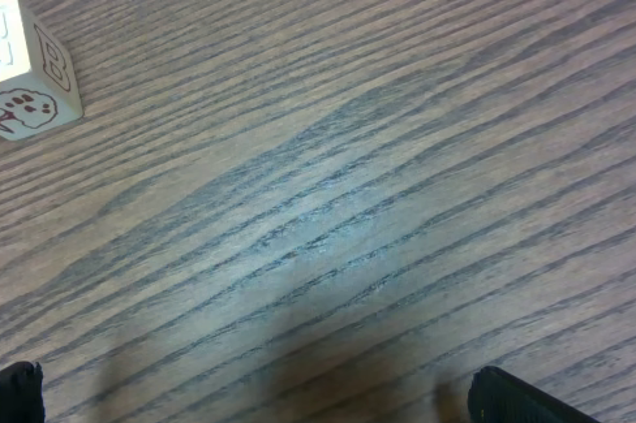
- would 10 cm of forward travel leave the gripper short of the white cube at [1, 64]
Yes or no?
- no
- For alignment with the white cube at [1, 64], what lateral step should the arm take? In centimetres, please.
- 8.0 cm left, roughly.
